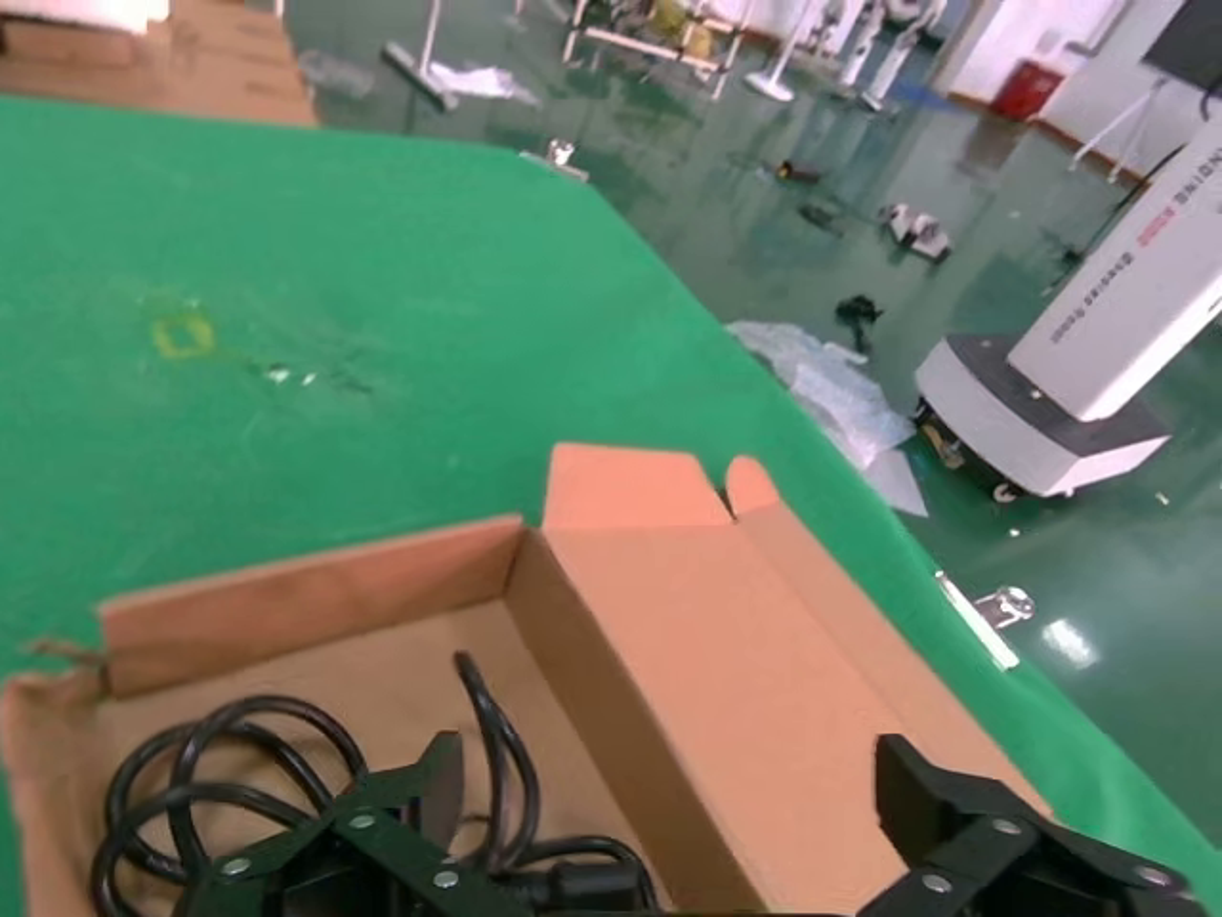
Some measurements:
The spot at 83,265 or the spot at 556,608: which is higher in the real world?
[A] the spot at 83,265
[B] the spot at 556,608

[B] the spot at 556,608

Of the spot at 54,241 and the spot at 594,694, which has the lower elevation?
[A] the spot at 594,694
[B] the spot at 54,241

[B] the spot at 54,241

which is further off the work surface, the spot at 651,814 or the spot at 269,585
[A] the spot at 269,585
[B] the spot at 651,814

[A] the spot at 269,585

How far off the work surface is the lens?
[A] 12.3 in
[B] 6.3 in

[A] 12.3 in

